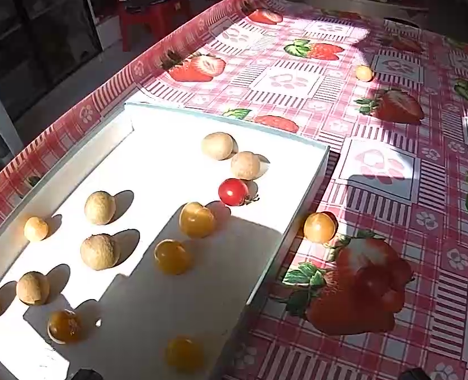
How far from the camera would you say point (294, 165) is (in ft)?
0.93

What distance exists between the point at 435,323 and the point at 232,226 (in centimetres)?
15.6

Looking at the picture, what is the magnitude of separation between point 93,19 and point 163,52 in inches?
73.67

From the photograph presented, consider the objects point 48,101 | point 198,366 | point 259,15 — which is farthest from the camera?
point 48,101

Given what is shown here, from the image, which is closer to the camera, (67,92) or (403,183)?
(403,183)

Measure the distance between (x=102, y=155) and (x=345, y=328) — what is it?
0.27 metres

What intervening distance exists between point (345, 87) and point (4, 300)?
41.1cm

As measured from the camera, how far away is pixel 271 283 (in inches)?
8.08

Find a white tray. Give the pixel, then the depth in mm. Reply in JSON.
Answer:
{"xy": [292, 233], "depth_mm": 215}

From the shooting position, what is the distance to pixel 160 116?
321mm

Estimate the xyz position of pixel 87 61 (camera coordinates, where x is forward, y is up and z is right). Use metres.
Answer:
(1.933, 0.847, -0.895)

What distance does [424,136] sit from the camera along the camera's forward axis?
0.32m

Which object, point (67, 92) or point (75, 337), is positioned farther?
point (67, 92)

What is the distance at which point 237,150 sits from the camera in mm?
306

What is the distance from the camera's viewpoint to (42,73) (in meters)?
1.65

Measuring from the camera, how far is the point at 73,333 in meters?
0.18

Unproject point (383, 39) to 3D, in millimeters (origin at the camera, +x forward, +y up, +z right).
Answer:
(520, 275, 245)

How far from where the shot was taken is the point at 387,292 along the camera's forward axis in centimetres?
20.2
